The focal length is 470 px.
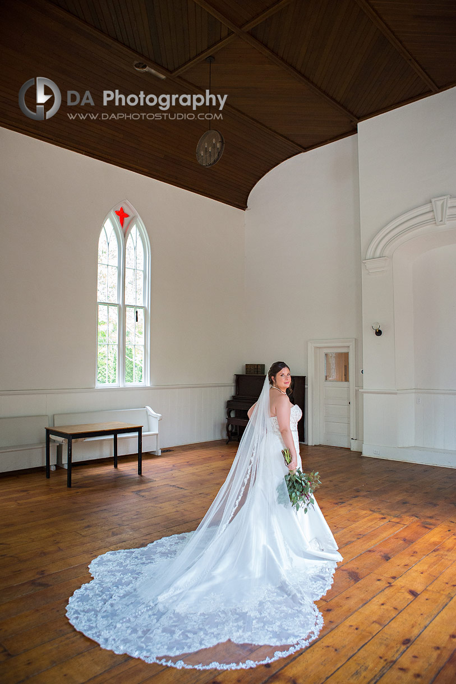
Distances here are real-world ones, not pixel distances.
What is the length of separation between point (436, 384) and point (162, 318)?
5.05 metres

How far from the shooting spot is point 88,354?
795 cm

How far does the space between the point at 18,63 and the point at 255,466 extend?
5993mm

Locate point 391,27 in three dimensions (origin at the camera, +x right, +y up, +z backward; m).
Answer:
(2.05, 3.95, -5.96)

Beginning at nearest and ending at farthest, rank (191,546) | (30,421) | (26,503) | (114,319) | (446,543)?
1. (191,546)
2. (446,543)
3. (26,503)
4. (30,421)
5. (114,319)

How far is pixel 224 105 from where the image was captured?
25.3 feet

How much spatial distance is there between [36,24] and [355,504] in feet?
22.2

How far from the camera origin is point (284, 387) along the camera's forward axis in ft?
12.5

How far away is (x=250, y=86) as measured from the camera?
7.22m

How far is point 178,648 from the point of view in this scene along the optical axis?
2.56 metres

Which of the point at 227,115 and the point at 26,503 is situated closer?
the point at 26,503

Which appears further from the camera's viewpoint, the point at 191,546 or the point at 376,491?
the point at 376,491

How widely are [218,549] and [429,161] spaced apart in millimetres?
6882

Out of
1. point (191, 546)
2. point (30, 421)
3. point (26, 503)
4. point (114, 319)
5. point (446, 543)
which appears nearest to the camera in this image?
point (191, 546)

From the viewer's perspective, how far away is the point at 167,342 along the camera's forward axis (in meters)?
9.23

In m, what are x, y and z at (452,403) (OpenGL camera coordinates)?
(3.72, -1.02, -7.87)

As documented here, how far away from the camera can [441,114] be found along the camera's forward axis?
7477 mm

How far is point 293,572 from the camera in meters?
3.49

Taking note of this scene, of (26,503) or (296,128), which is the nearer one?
(26,503)

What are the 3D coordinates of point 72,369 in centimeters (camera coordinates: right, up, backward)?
(-254, -45, -774)

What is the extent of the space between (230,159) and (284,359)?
419cm

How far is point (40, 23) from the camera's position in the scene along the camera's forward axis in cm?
565

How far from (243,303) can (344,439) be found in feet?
12.2
